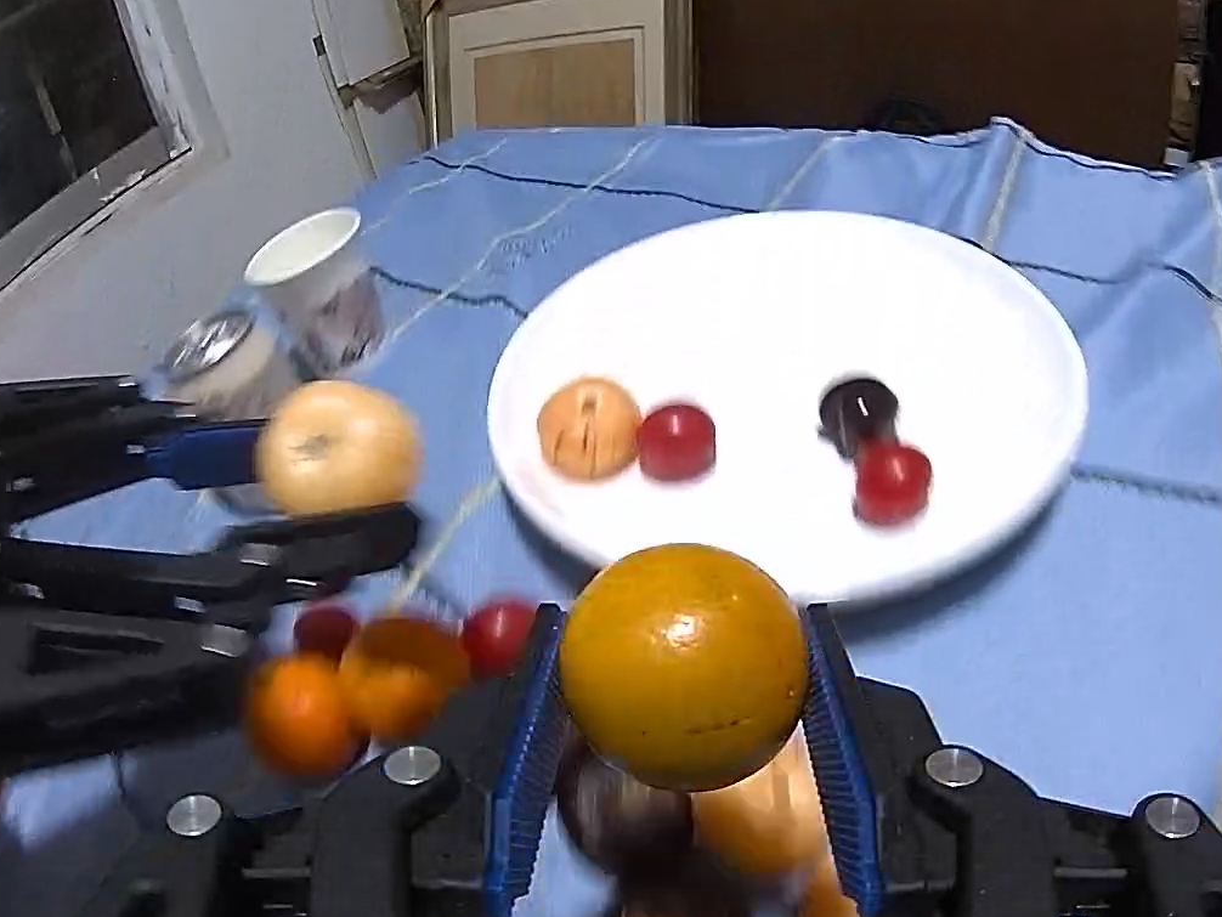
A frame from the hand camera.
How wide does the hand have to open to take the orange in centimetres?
3.6
